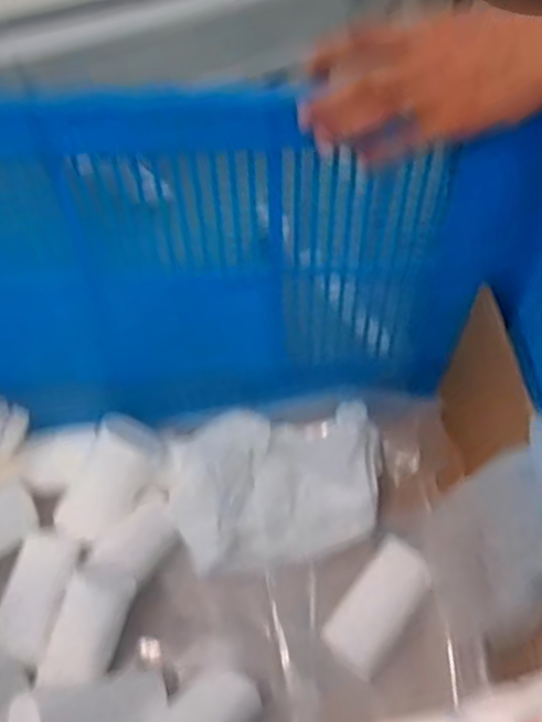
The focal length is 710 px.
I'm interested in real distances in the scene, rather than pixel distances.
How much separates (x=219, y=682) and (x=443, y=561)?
245mm

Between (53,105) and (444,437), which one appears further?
(444,437)

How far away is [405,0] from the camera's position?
939mm

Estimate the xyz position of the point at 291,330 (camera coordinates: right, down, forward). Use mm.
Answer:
(22, -32, 729)

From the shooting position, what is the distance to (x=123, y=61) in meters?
0.964

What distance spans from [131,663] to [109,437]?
0.755 ft

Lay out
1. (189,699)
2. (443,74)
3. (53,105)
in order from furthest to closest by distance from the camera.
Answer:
(189,699) → (53,105) → (443,74)

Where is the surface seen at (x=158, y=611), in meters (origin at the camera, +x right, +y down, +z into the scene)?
(-0.123, 0.274, 0.802)

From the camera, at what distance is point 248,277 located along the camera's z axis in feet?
2.174

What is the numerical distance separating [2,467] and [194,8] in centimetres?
64.2

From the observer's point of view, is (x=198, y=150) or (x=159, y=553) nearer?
(x=198, y=150)

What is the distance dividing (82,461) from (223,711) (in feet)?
0.967

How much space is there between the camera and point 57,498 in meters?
0.807

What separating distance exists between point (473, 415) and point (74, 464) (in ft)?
1.426

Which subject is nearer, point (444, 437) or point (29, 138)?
point (29, 138)

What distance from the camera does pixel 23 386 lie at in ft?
2.540

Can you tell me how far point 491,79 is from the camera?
0.435 m

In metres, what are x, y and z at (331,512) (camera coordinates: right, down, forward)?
(0.066, 0.163, 0.773)

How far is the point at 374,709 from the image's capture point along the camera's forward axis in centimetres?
73.5

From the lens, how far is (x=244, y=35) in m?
0.976

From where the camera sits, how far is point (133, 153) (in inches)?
20.47

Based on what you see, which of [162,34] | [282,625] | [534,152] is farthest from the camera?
[162,34]

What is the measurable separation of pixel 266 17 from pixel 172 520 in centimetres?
67.6
